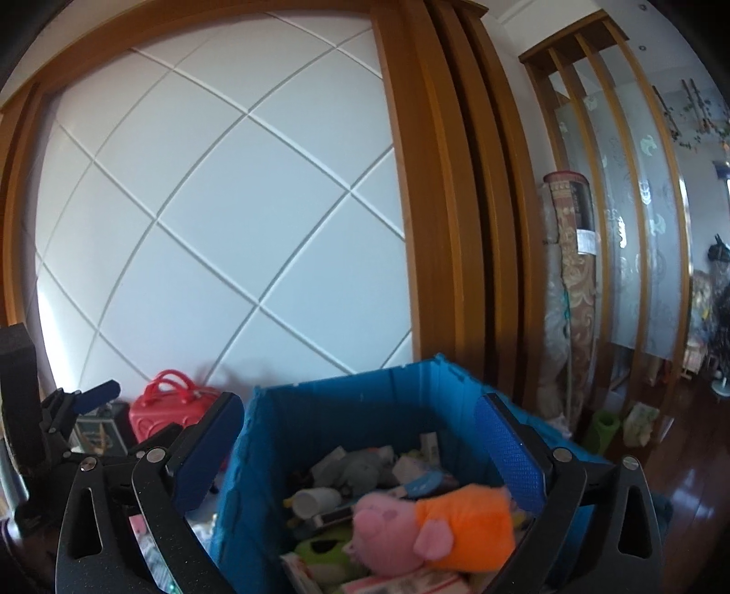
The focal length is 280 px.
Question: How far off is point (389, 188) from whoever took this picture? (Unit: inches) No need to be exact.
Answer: 31 in

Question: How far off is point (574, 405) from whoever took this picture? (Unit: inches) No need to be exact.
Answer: 35 in

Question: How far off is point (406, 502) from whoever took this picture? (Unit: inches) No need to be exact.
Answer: 11 in

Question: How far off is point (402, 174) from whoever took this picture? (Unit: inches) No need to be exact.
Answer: 28 in

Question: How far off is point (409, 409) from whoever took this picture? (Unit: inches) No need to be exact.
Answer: 24 in

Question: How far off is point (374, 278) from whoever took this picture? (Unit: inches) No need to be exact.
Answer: 32 in

